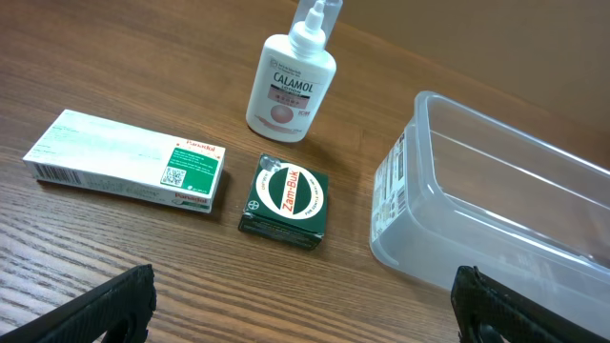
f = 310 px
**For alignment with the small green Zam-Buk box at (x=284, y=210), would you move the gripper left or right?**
Should be left.

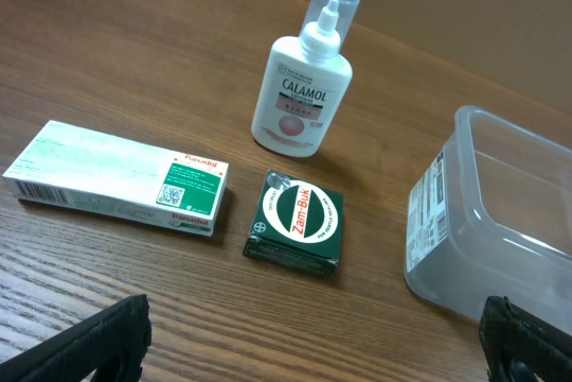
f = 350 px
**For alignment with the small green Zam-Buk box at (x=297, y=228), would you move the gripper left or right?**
Should be left.

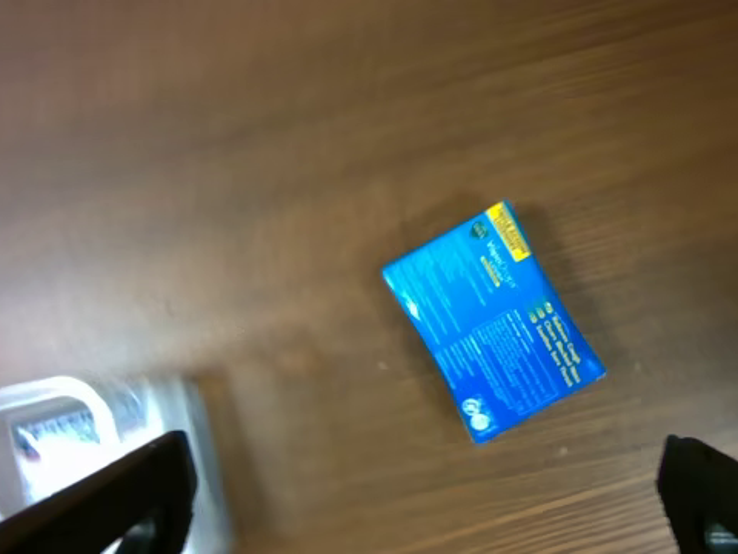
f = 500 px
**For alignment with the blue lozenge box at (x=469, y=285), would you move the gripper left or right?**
Should be right.

